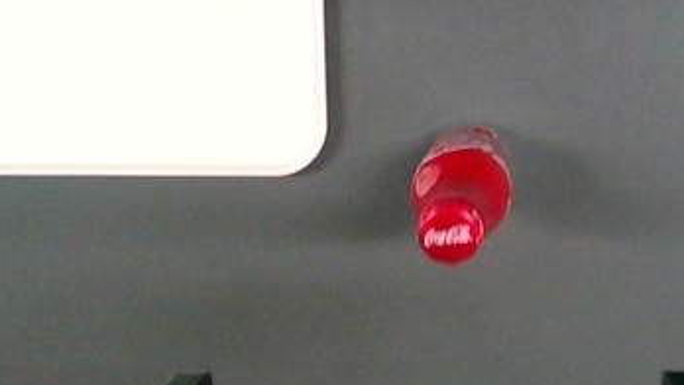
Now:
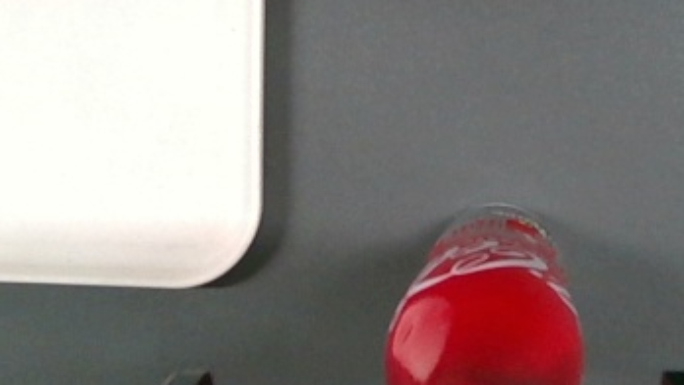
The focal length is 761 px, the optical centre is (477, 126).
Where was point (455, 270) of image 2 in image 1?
[444, 150]
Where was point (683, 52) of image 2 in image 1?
[581, 24]
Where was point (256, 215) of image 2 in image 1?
[325, 130]
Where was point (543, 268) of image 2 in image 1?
[490, 149]
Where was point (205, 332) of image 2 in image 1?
[294, 203]
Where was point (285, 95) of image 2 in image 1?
[338, 56]
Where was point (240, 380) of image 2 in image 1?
[317, 231]
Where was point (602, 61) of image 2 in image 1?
[532, 31]
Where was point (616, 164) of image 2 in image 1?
[541, 93]
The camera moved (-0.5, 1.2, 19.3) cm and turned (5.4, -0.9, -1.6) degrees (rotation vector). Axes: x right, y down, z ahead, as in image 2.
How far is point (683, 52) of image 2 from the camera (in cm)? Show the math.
In image 1: (581, 24)
Lens distortion: small
Corrected for the turn = (581, 24) rotated by (-5.4, 0.9, 1.6) degrees = (594, 99)
Shift in x = 594 - 683 = -89 px
Pixels from centre = 594 - 477 = 117 px
Depth = (focal length · move right - pixels from centre · move ahead) / shift = (761 · (-0.5) - 117 · 19.3) / (-89) = (-380.5 - 2258.1) / (-89) = -2638.6 / (-89) = 29.6 cm
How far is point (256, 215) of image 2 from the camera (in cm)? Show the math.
In image 1: (325, 130)
Lens distortion: small
Corrected for the turn = (325, 130) rotated by (-5.4, 0.9, 1.6) degrees = (336, 198)
Shift in x = 336 - 256 = 80 px
Pixels from centre = 336 - 477 = -141 px
Depth = (focal length · move right - pixels from centre · move ahead) / shift = (761 · (-0.5) - (-141) · 19.3) / 80 = (-380.5 - (-2721.3)) / 80 = 2340.8 / 80 = 29.3 cm
